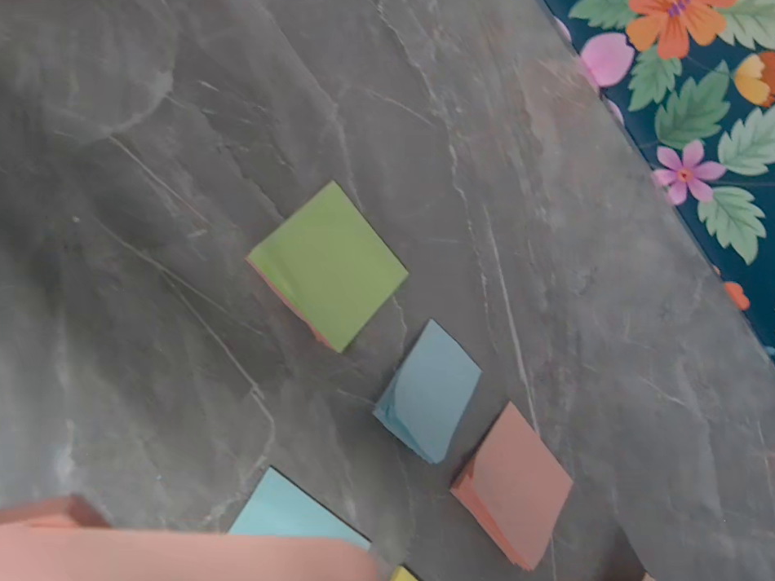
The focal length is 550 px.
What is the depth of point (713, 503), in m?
0.465
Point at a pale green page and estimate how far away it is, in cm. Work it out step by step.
Location: (325, 260)
Edges: (288, 218), (376, 311)
Apparent span = sqrt((376 - 288)^2 + (311 - 218)^2) = 128 px
True span: about 7.6 cm
Depth = focal length * true span / apparent span = 550 * 7.6 / 128 = 32.7 cm
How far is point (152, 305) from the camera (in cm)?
29.7
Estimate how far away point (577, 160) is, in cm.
46.5
